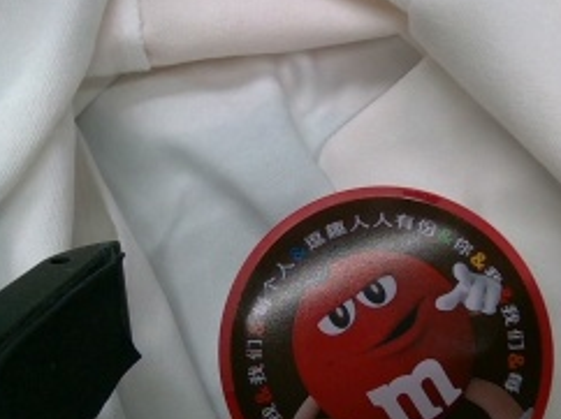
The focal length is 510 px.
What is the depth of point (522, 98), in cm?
14.6
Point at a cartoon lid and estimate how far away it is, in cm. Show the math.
Position in the image: (388, 350)
Edges: (221, 355), (550, 355)
Apparent size = 550 − 221 = 329 px
Physical size ≈ 6.2 cm
Depth = focal length × physical size / apparent size = 510 × 6.2 / 329 = 9.6 cm
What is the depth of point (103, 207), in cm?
17.4
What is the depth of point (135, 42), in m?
0.165
